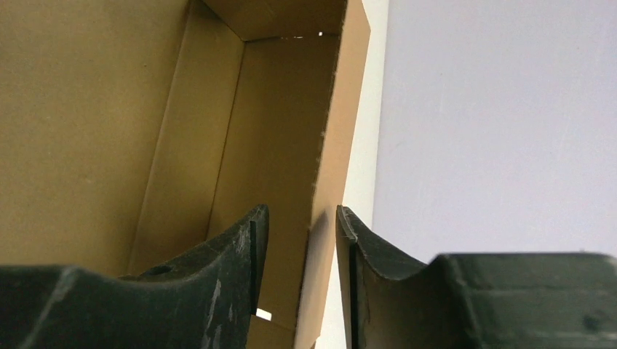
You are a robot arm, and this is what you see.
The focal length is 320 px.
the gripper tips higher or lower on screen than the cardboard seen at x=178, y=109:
lower
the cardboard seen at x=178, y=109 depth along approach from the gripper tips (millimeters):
61
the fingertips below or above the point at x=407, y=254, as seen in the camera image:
above
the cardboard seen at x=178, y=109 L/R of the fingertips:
left
